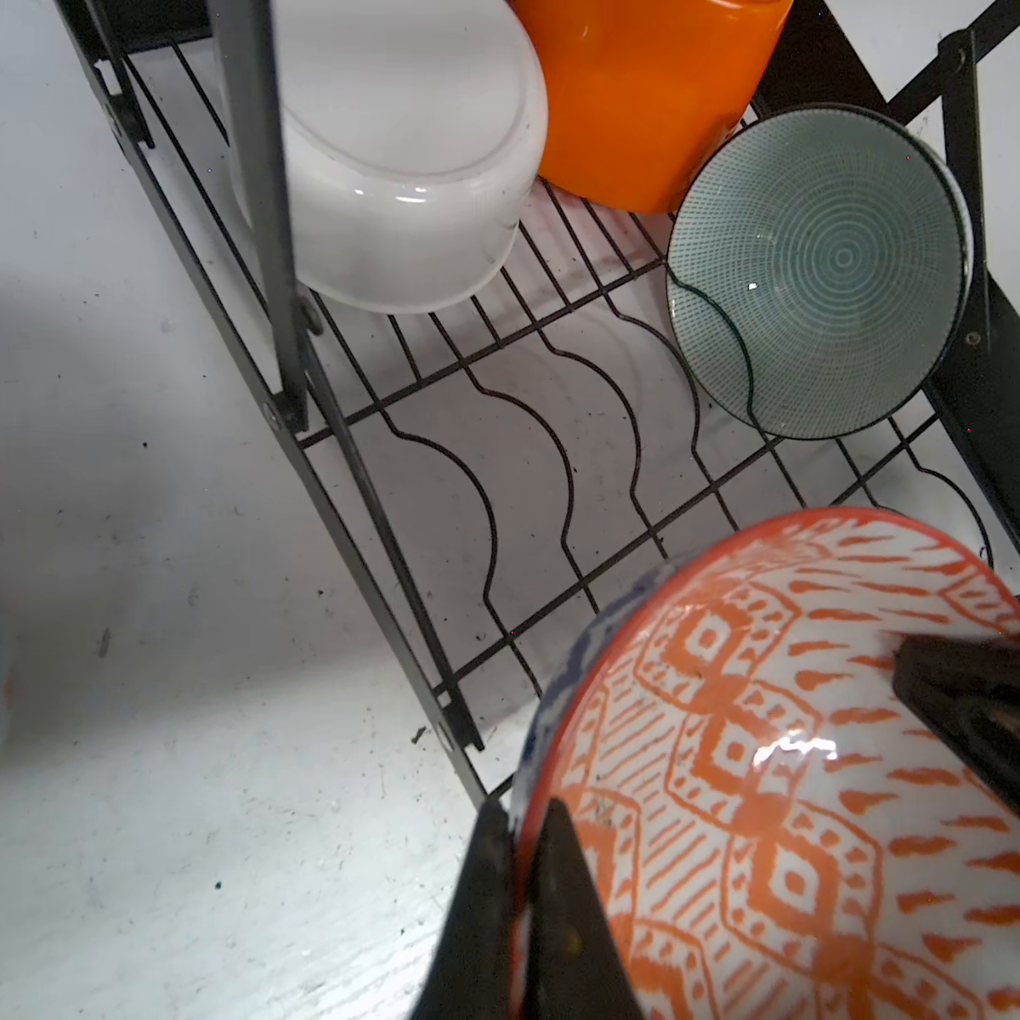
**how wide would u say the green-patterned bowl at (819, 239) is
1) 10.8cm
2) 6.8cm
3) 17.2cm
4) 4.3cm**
1) 10.8cm

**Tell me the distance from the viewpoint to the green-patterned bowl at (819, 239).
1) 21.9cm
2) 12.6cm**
1) 21.9cm

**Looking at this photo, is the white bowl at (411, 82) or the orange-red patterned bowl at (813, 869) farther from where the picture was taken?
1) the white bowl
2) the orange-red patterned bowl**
1) the white bowl

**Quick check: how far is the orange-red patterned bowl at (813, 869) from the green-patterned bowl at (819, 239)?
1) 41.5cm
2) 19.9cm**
2) 19.9cm

